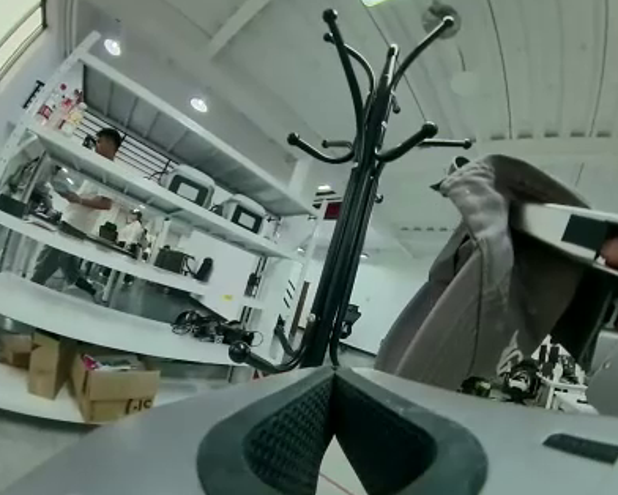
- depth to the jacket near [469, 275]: 4.7 in
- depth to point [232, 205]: 60.4 in
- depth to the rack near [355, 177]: 13.8 in
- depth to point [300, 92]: 77.8 in
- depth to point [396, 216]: 146.1 in
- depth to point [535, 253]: 4.9 in
